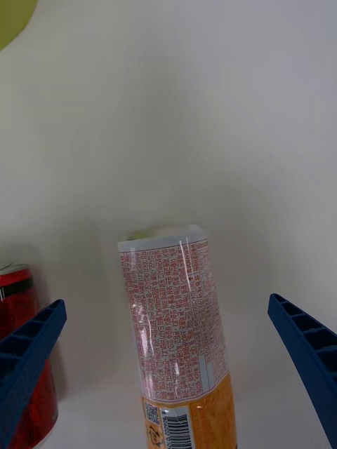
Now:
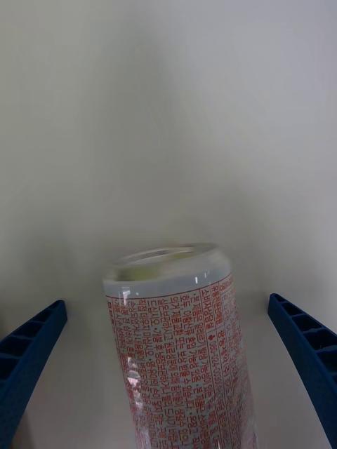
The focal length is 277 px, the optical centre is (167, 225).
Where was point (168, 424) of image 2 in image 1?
[160, 336]
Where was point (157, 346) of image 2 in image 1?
[153, 283]
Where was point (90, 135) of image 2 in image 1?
[110, 144]
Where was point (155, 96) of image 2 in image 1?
[157, 116]
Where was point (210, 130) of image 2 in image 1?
[198, 140]
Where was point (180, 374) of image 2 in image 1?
[168, 302]
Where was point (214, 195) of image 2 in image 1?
[201, 188]
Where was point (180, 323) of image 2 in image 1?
[168, 267]
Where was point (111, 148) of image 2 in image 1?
[125, 154]
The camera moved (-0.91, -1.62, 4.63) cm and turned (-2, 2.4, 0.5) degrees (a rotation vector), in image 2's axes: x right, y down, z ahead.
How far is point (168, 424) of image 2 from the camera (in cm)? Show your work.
Same point in image 1: (160, 336)
Lens distortion: small
Corrected for the turn = (160, 336) rotated by (2, -2.4, -0.5) degrees = (149, 325)
Shift in y = 325 - 424 = -99 px
Pixels from centre = 325 - 225 = 100 px
Depth = (focal length * move down - pixels from centre * move ahead) / shift = (277 * (-1.62) - 100 * 4.63) / (-99) = (-448.74 - 463) / (-99) = -911.74 / (-99) = 9.2 cm
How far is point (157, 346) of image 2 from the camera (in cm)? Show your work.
Same point in image 1: (153, 283)
Lens distortion: small
Corrected for the turn = (153, 283) rotated by (2, -2.4, -0.5) degrees = (142, 273)
Shift in y = 273 - 346 = -73 px
Pixels from centre = 273 - 225 = 48 px
Depth = (focal length * move down - pixels from centre * move ahead) / shift = (277 * (-1.62) - 48 * 4.63) / (-73) = (-448.74 - 222.24) / (-73) = -670.98 / (-73) = 9.2 cm
